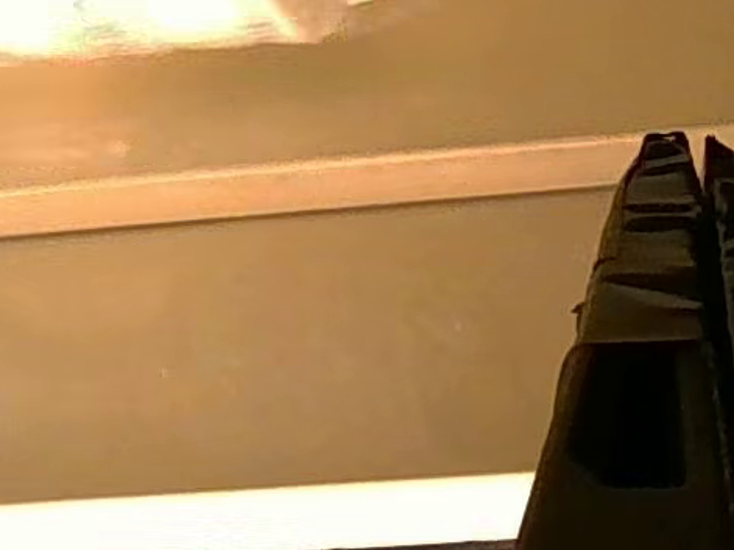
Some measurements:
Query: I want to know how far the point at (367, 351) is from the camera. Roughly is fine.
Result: around 17 centimeters
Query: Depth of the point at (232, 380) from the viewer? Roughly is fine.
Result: around 17 centimeters
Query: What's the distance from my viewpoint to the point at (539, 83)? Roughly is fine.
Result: around 20 centimeters
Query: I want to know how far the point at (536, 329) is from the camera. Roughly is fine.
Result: around 16 centimeters
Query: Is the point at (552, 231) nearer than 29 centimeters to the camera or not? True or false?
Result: true
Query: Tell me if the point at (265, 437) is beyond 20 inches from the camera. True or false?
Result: false
